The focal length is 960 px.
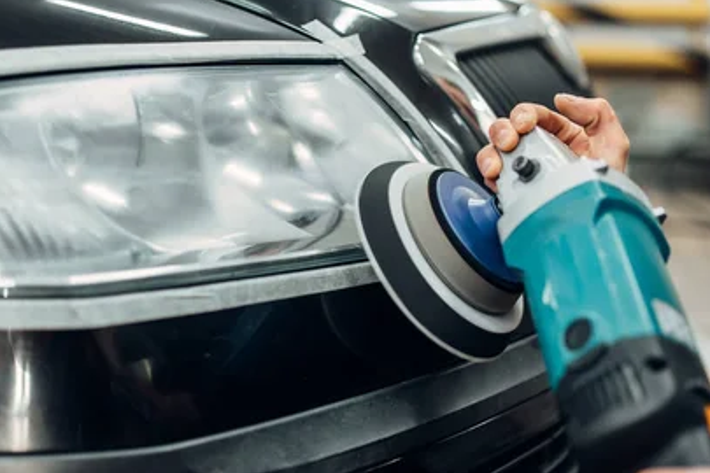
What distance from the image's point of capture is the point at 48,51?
0.85 meters

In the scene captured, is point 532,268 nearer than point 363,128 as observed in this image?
Yes

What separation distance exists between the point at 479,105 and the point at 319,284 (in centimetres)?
35

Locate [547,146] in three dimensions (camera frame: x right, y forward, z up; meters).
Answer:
(0.19, 0.92, 0.09)

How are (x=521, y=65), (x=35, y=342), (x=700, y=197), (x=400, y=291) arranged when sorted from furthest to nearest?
(x=700, y=197) → (x=521, y=65) → (x=400, y=291) → (x=35, y=342)

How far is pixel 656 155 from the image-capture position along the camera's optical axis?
5.21 m

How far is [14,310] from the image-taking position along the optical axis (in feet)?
2.49

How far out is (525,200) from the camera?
2.87 feet

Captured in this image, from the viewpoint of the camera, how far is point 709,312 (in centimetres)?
300

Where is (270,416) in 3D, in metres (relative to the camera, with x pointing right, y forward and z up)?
(-0.08, 0.88, -0.16)

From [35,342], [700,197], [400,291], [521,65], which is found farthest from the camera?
[700,197]

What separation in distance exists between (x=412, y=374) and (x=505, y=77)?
0.45 meters

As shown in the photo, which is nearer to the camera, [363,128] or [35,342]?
[35,342]

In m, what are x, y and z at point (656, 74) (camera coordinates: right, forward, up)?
(1.64, 5.16, 0.88)

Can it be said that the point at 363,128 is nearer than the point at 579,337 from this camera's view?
No

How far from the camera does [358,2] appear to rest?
3.66 ft

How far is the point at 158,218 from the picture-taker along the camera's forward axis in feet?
2.81

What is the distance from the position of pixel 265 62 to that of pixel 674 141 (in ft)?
15.2

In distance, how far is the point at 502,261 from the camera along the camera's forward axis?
93 centimetres

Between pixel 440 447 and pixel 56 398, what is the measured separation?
406 mm

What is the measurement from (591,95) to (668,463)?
915 mm

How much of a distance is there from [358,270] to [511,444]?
33cm

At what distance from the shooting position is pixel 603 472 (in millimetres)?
733
